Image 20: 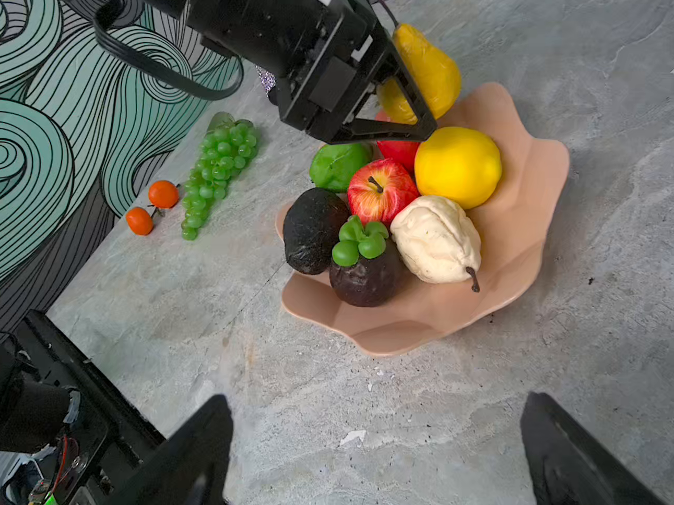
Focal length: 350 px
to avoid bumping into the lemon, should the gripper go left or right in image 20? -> left
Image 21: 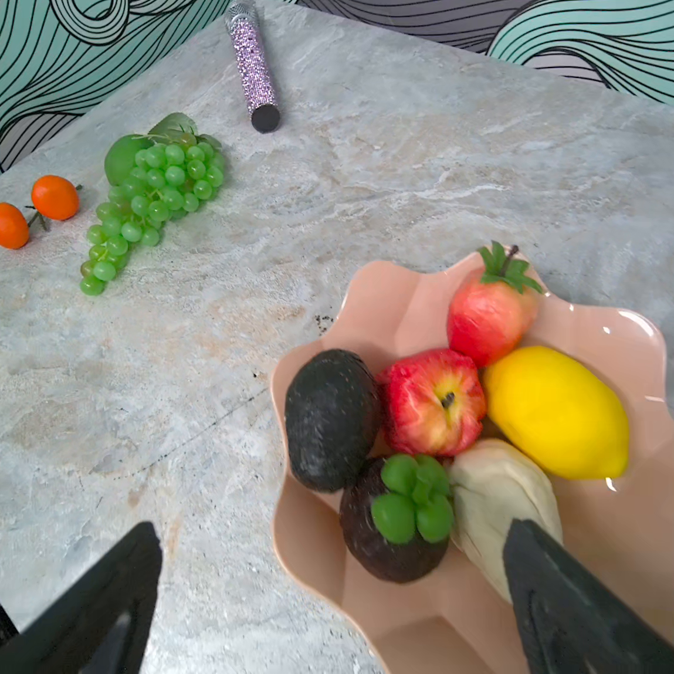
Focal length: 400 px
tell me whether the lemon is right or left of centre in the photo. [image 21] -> right
